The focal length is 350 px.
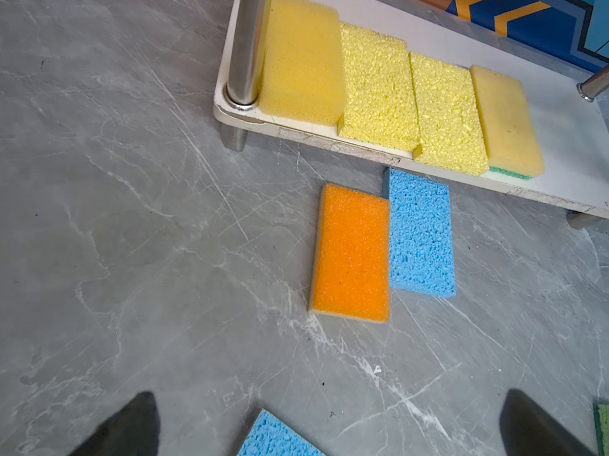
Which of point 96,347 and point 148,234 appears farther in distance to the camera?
point 148,234

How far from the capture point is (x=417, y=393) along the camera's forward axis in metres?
0.313

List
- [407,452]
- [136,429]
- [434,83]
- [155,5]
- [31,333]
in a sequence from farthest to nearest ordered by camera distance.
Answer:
[155,5], [434,83], [407,452], [31,333], [136,429]

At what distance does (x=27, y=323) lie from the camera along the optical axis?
0.844ft

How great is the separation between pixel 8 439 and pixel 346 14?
42.6 cm

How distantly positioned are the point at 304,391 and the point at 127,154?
0.790ft

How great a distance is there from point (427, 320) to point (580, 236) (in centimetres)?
28.6

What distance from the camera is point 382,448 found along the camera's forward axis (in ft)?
0.951

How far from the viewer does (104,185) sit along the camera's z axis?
0.991 ft

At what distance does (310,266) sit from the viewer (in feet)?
1.072

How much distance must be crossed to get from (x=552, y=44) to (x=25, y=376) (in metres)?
0.859

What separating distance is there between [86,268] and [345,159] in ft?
0.825

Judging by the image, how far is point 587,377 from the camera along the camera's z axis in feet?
1.219

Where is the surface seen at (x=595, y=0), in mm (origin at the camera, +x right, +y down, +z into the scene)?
(495, -361, 541)

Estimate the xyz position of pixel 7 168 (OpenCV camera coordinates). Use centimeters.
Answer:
(-22.7, -4.4, 28.7)

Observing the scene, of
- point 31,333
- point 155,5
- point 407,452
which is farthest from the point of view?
point 155,5

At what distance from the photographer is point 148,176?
315mm

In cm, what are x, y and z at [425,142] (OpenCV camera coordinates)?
(11.1, -7.5, 31.2)

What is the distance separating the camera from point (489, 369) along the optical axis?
0.341 meters

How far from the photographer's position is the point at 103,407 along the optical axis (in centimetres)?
25.2

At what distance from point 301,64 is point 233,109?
2.64 inches

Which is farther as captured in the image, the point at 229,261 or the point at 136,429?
the point at 229,261

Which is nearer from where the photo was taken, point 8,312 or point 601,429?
point 8,312
